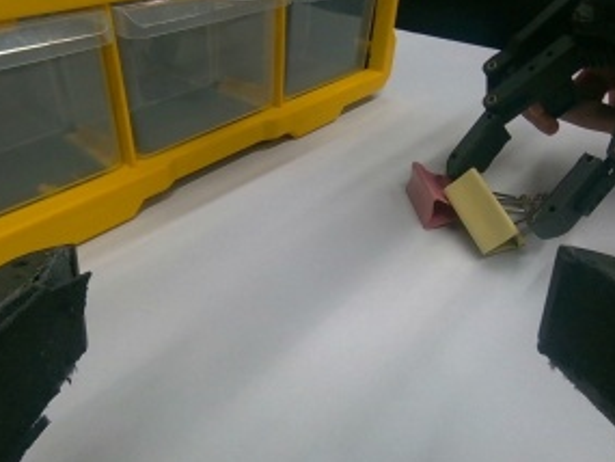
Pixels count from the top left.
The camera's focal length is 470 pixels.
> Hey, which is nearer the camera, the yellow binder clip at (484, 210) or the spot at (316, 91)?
the yellow binder clip at (484, 210)
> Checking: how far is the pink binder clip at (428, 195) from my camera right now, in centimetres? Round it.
27 centimetres
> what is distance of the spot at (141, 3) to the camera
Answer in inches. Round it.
8 inches
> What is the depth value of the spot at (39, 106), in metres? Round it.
0.20 metres
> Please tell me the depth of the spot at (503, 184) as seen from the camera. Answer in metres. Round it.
0.31 metres
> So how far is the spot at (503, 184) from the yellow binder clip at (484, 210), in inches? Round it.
3 inches
